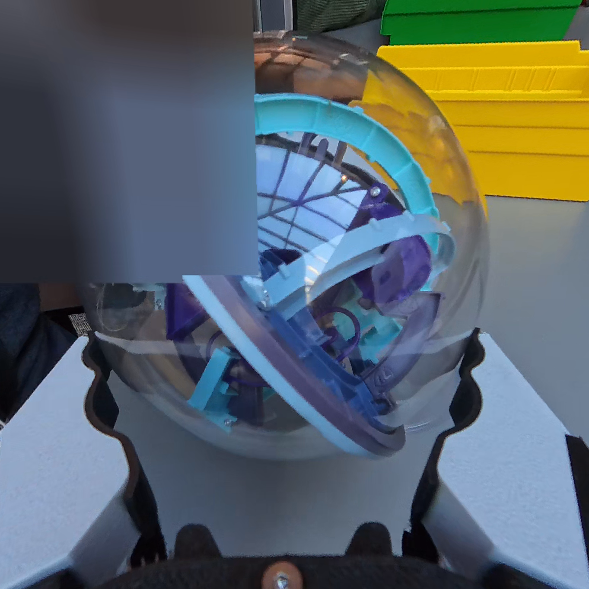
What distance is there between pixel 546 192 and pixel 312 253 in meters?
0.436

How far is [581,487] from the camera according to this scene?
6.4cm

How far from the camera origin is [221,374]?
97mm

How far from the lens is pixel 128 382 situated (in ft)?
0.364

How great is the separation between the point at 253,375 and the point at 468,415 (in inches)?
2.32

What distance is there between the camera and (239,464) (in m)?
0.217

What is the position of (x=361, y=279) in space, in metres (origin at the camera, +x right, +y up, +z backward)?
(0.018, 0.003, -0.101)

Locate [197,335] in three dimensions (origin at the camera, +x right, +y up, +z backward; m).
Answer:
(-0.027, -0.012, -0.096)

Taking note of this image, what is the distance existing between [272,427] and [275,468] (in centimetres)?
13.4

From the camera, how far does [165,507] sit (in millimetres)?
199

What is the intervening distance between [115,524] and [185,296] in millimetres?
56

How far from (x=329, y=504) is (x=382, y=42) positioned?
2.674 feet

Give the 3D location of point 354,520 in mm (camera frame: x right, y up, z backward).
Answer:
(35, -134, -189)

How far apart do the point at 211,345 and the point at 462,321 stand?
0.258ft

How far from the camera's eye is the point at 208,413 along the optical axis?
10.2 centimetres

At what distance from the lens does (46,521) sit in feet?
0.184

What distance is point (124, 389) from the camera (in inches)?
10.49

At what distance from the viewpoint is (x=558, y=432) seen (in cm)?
7.7

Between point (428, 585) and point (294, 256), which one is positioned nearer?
point (428, 585)
